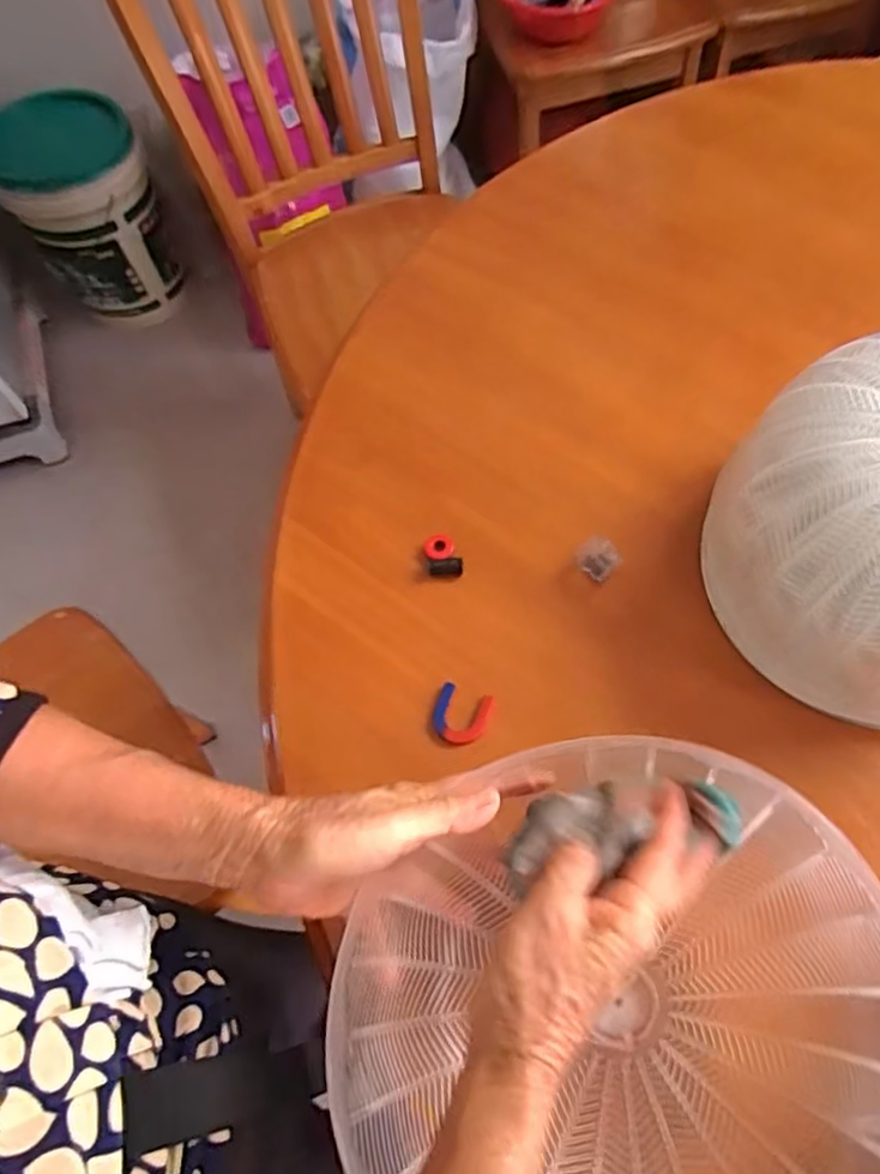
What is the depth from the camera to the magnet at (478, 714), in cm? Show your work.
Opposite edges: (455, 684), (436, 740)
True size across the view ~ 3.9 cm
Apparent size = sqrt((455 - 436)**2 + (740 - 684)**2) = 59 px
Focal length ~ 730 px
Distance = focal length * true size / apparent size = 730 * 3.9 / 59 = 48.3 cm
